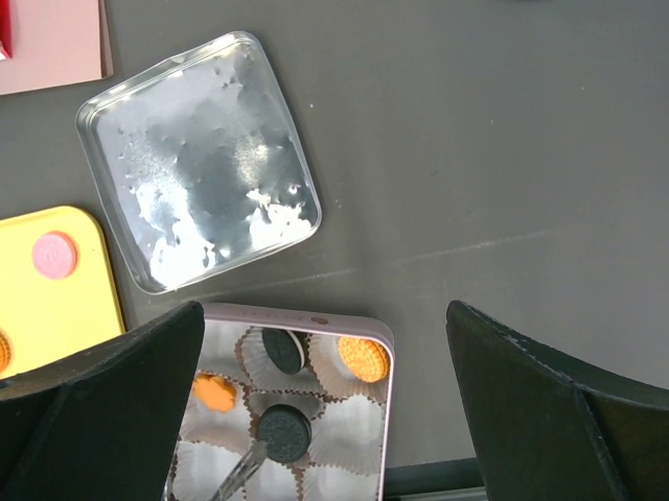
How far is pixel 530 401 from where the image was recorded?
0.09m

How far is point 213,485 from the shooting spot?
1.220ft

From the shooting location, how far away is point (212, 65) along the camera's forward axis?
14.00 inches

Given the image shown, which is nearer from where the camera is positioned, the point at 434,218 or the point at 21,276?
the point at 434,218

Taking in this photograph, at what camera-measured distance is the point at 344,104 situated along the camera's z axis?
1.128ft

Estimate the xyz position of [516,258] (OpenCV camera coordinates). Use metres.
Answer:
(0.150, 0.004, 0.334)

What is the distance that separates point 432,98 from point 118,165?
0.29 m

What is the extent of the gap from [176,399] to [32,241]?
14.37 inches

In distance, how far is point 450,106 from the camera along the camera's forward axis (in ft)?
1.09

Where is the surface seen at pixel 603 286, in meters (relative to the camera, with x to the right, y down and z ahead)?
(0.217, 0.026, 0.327)

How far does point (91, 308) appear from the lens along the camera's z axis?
0.39 meters

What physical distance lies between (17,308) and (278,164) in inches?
11.68

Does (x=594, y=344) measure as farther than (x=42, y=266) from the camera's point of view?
No

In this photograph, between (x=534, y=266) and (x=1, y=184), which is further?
(x=1, y=184)

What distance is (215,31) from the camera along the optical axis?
1.161 feet

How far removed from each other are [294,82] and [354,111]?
0.06m

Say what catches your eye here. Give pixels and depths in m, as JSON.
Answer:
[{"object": "black cookie", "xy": [284, 432], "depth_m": 0.324}, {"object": "tin", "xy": [314, 318], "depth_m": 0.338}]

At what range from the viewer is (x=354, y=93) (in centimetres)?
34.2
